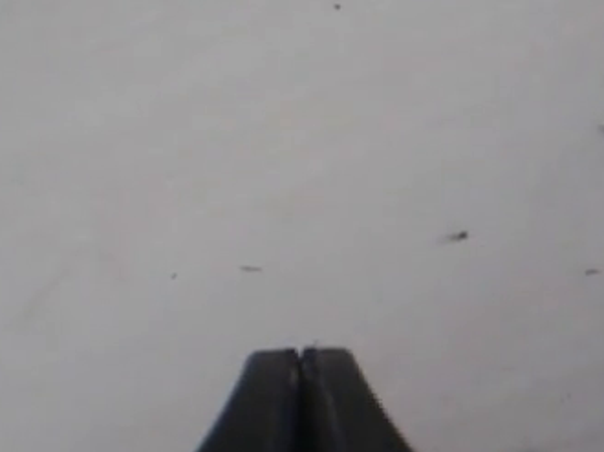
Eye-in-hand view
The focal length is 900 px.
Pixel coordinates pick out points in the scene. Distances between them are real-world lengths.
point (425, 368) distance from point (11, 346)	9.2 cm
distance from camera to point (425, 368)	19.6 cm
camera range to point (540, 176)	20.3 cm
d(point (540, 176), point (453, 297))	3.4 cm
